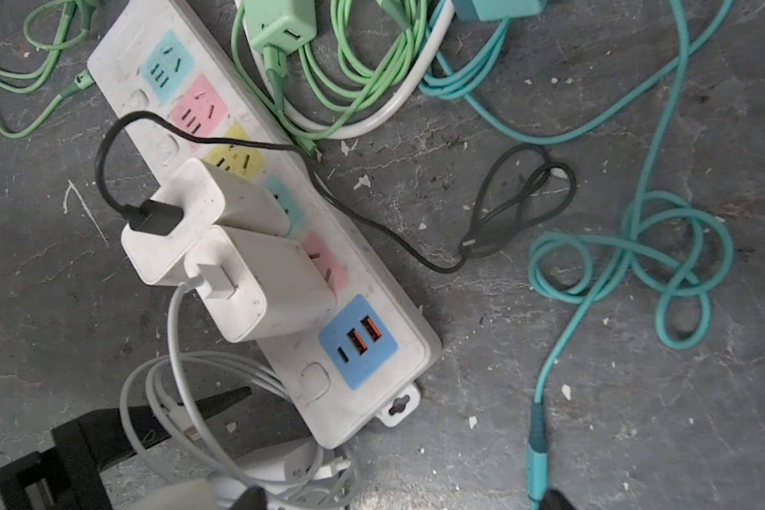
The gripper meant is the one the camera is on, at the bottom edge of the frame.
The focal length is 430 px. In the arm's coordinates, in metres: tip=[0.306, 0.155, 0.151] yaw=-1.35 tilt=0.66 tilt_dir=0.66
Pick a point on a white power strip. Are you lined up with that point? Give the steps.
White power strip: pixel (347, 367)
Where the gripper would land, going straight down: (484, 396)
Gap right in the image ≈ -0.065 m
Gap up in the image ≈ 0.016 m
Image right, in the arm's axes = (cos(yaw), sin(yaw)) = (cos(-1.35), sin(-1.35)) = (0.219, -0.976)
Image up, in the arm's axes = (-sin(yaw), cos(yaw)) = (0.976, 0.219)
Move = gap right · image right + gap up · image up = -0.065 · (0.219, -0.976) + 0.016 · (0.976, 0.219) = (0.001, 0.067) m
Target = tip + move = (0.306, 0.155) + (0.001, 0.067) = (0.307, 0.222) m
Distance to move = √(0.001² + 0.067²) = 0.067 m
Lined up (within 0.02 m)? 0.067 ≥ 0.02, so no
